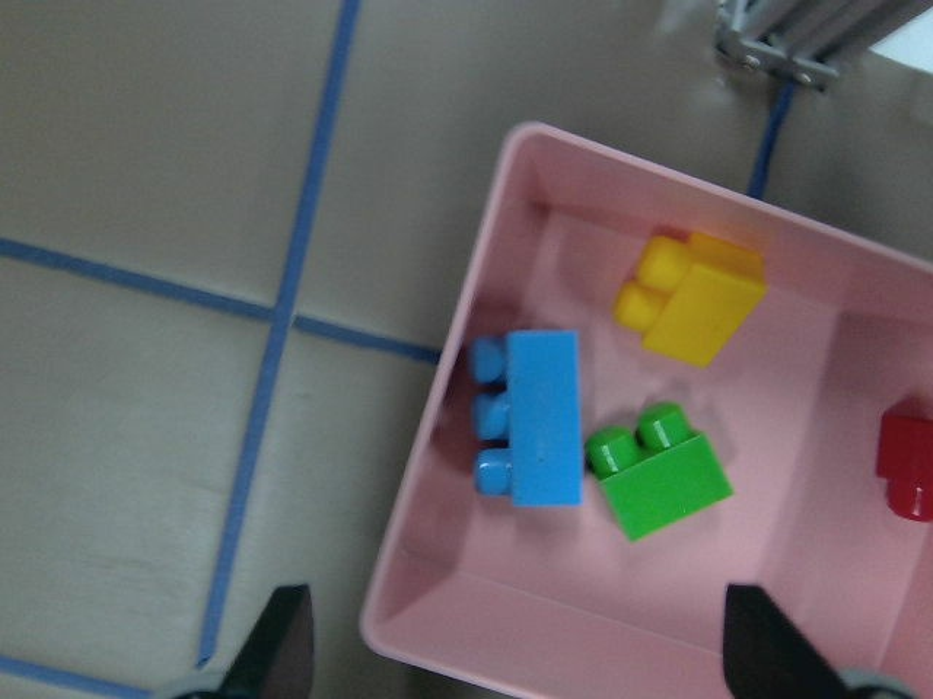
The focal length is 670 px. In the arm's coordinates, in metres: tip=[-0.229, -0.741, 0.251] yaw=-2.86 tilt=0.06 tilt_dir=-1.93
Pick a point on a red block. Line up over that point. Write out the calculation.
Red block: pixel (906, 444)
Where the gripper would land: (477, 431)
Error right in the image ≈ 0.256 m
Error up in the image ≈ -0.014 m
Image right, in the arm's axes = (cos(yaw), sin(yaw)) = (cos(-2.86), sin(-2.86)) = (-0.961, -0.278)
Image up, in the arm's axes = (-sin(yaw), cos(yaw)) = (0.278, -0.961)
Move = error right * image right + error up * image up = 0.256 * (-0.961, -0.278) + (-0.014) * (0.278, -0.961) = (-0.250, -0.058) m
Target = tip + move = (-0.229, -0.741) + (-0.250, -0.058) = (-0.479, -0.799) m
Distance to move = sqrt((-0.250)^2 + (-0.058)^2) = 0.257 m
Lined up before moving (within 0.02 m)? 0.257 >= 0.02, so no
